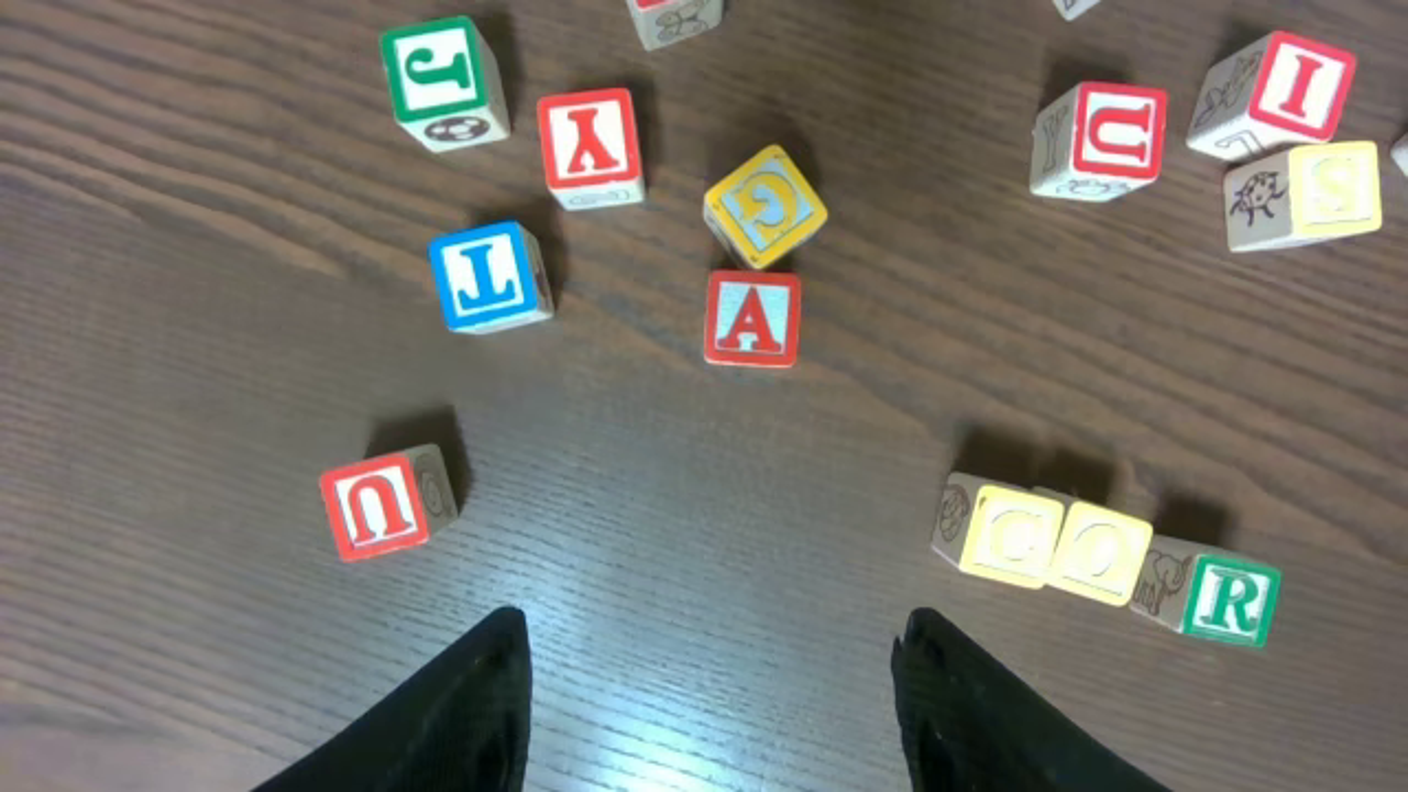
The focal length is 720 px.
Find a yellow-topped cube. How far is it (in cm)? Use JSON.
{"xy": [764, 210], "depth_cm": 22.9}
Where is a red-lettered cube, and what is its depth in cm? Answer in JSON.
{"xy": [584, 119], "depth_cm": 22.7}
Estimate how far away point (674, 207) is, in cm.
25.8
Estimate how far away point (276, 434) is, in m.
0.26
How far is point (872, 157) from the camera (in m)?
0.26
